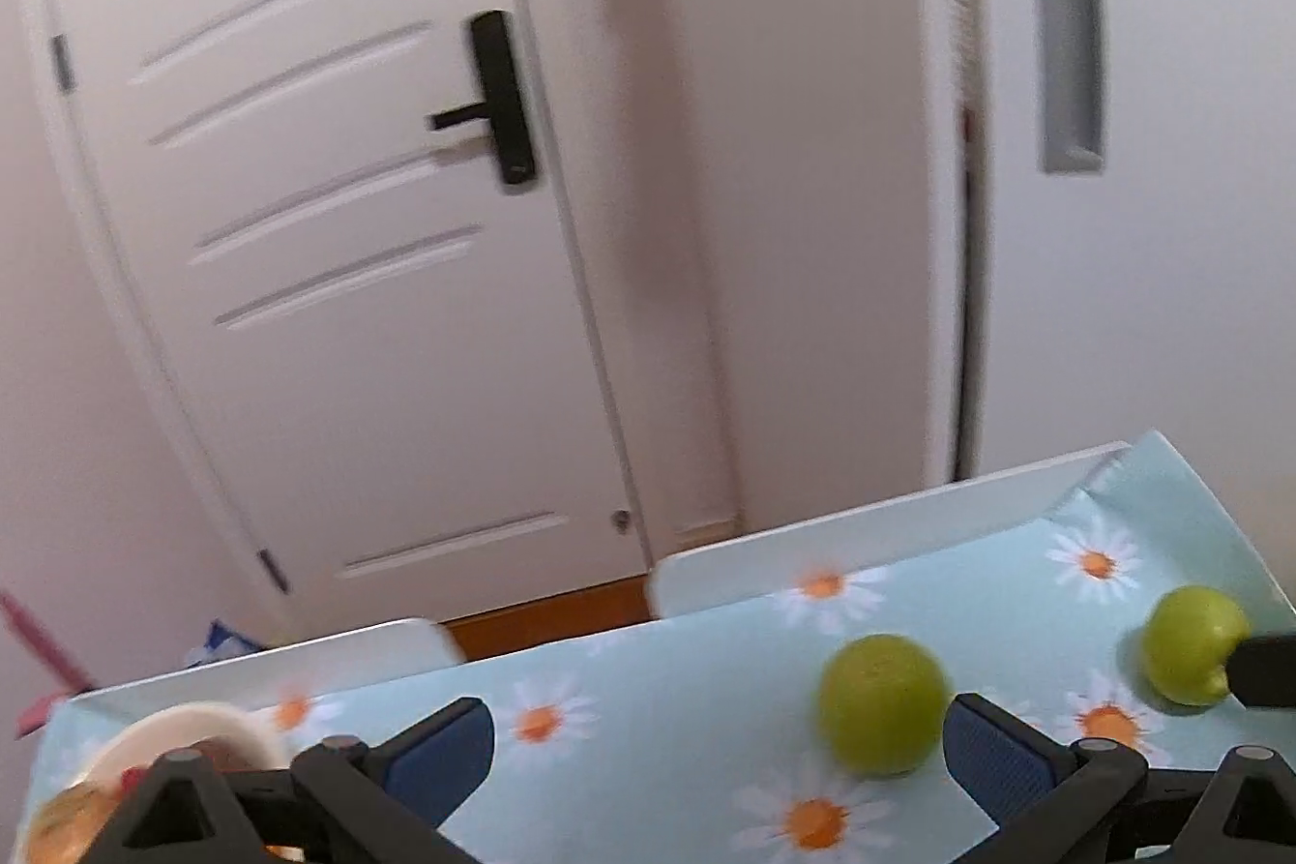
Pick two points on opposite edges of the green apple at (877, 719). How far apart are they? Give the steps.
Real size ≈ 5.8 cm
Edge pixels: (860, 778), (903, 635)
Size in the image = √((903 - 860)² + (778 - 635)²) = 149 px
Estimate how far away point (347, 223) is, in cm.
94.5
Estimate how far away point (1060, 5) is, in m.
0.267
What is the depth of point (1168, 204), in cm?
35.1
